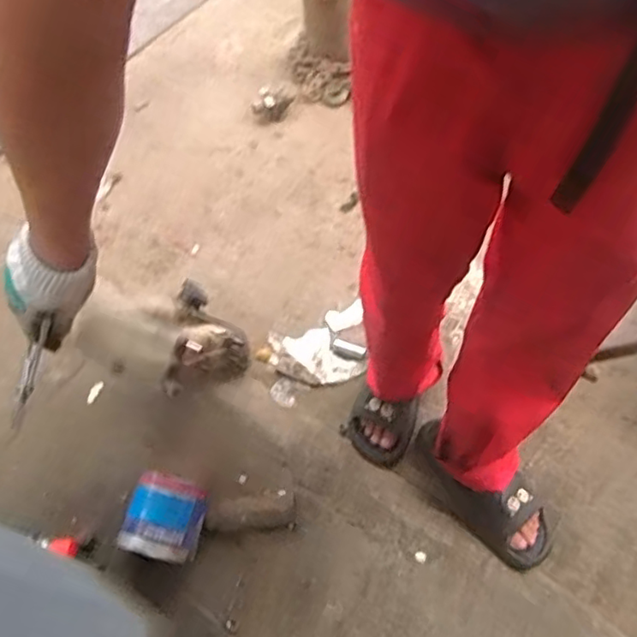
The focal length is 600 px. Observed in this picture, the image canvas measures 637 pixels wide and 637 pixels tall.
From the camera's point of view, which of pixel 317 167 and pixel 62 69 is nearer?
pixel 62 69

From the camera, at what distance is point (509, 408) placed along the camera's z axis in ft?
2.555

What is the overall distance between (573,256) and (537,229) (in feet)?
0.166

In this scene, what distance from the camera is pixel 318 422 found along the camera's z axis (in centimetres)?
111.5

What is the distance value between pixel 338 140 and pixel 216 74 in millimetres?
472

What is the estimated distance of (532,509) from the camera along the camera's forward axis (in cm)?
100.1

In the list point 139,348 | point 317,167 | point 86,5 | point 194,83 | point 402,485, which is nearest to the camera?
point 86,5

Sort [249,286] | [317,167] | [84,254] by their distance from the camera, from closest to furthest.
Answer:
[84,254], [249,286], [317,167]

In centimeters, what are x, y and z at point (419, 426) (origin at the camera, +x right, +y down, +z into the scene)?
(18.6, 19.8, 110.4)

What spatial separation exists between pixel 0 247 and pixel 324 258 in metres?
0.751

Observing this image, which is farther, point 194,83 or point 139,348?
point 194,83

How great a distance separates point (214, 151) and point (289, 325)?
0.570 meters

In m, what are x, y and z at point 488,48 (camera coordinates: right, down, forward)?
(0.140, -0.222, 0.496)

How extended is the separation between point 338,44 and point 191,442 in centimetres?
106.7

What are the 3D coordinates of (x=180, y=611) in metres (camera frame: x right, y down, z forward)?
(-0.214, 0.454, 0.933)

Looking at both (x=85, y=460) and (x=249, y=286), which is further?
(x=249, y=286)

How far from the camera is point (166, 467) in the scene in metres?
1.086

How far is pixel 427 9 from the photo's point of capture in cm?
49.2

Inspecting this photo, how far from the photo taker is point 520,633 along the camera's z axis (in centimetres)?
88.6

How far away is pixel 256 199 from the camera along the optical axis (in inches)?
56.71

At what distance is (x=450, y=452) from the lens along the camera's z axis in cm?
101.7

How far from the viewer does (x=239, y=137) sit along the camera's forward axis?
5.110ft

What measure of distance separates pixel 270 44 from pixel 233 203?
24.11 inches
